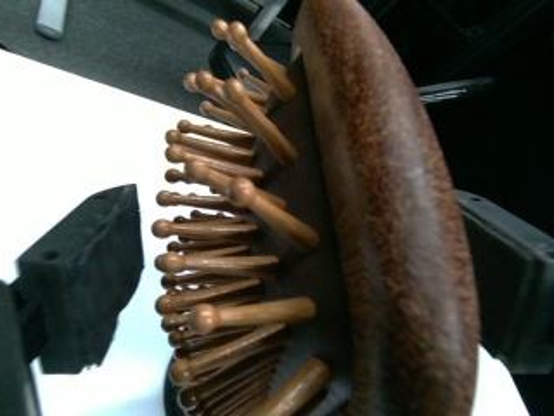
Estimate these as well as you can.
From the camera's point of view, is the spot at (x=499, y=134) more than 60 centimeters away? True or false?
True.
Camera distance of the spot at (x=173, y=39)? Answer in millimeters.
1483 millimeters.
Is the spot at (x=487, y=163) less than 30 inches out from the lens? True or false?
False.
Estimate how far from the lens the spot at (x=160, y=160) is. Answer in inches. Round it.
12 inches.
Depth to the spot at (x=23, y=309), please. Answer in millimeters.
62 millimeters.
